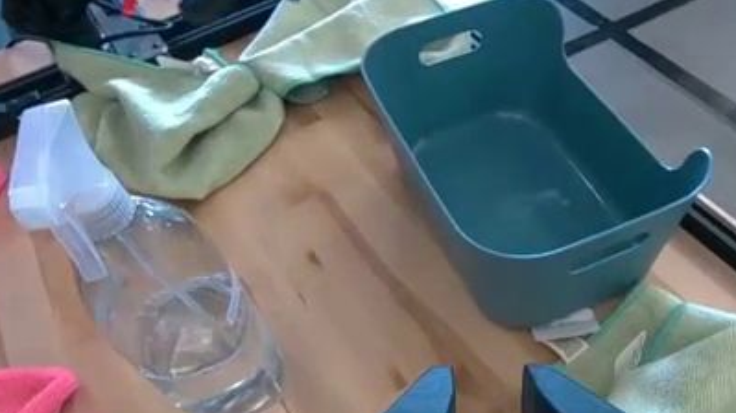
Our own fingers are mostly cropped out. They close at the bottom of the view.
**In this image, how far are the gripper's fingertips from the dark teal basket at x=556, y=205?
[a] 17.4 inches
[b] 26.9 inches**
a

